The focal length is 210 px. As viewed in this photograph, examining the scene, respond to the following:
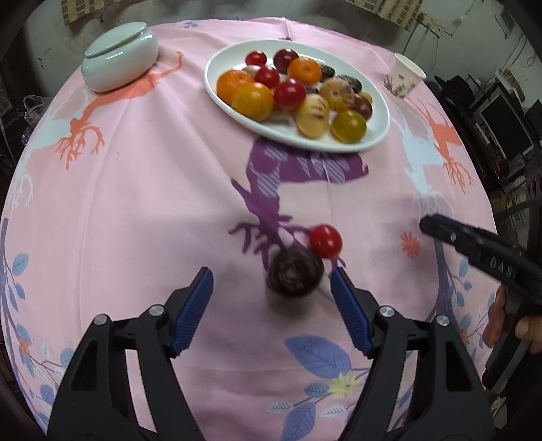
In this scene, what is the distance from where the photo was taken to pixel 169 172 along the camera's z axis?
0.181m

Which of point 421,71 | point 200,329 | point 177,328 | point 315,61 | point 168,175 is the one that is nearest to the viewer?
point 177,328

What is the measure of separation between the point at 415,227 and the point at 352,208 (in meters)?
0.098

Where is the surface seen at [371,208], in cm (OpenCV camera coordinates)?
(11.0, -0.8, 20.8)

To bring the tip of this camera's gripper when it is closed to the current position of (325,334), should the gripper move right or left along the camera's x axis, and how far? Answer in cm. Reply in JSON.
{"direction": "right", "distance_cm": 4.8}

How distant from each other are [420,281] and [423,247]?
0.043 m

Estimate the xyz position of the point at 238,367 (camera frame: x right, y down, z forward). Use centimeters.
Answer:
(-2.6, 12.4, 13.6)

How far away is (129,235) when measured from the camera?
0.154 meters

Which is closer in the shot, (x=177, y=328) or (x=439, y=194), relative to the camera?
(x=177, y=328)

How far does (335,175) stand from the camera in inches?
8.35

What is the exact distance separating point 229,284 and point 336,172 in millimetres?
155

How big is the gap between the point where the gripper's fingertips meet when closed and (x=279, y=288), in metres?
0.028

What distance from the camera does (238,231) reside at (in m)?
0.176

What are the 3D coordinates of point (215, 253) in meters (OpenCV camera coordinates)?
(-0.046, 0.031, 0.166)

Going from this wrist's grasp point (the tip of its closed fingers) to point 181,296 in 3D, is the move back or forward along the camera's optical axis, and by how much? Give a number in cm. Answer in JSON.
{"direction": "back", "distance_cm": 4.5}

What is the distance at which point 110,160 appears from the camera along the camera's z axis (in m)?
0.171

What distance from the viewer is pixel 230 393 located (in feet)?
0.409

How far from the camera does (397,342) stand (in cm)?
5.3

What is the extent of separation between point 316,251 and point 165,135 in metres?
0.190

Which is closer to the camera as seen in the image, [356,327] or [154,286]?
[356,327]

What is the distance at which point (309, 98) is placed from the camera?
181 millimetres

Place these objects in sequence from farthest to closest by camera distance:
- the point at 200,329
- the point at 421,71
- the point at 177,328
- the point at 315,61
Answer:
the point at 421,71 > the point at 315,61 > the point at 200,329 > the point at 177,328

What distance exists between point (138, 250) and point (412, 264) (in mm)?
282

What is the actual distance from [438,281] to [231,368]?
0.849 ft

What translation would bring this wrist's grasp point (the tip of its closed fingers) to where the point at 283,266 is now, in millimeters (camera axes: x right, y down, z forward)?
(10, 3, 21)

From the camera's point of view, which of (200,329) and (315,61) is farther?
(315,61)

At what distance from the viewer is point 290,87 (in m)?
0.166
